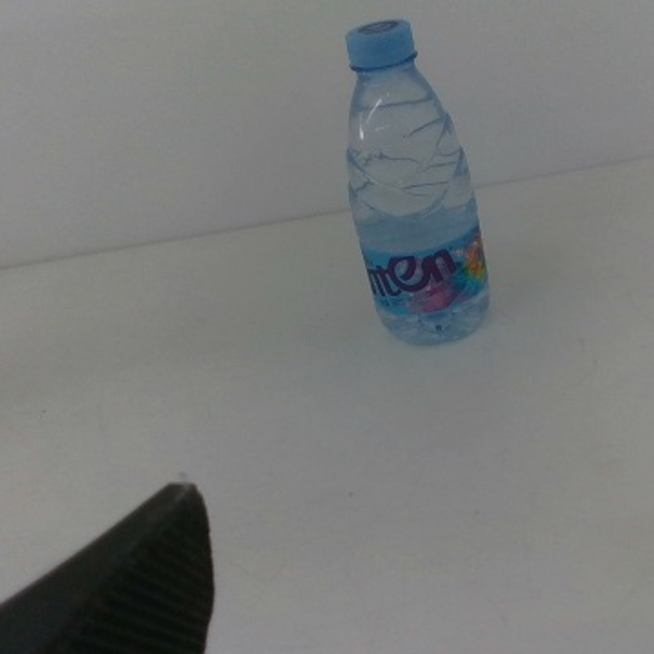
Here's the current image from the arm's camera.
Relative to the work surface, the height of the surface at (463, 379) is 0.0cm.
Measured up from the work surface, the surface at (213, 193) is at 2.8cm.
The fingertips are 16.1cm off the work surface.
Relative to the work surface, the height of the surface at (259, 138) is 6.6cm.
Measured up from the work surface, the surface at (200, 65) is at 12.6cm.
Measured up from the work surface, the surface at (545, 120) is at 4.1cm.
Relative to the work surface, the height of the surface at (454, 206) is 8.1cm.
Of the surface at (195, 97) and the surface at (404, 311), the surface at (404, 311) is lower.
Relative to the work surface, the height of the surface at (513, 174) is 0.0cm.
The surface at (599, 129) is 2.7cm above the work surface.
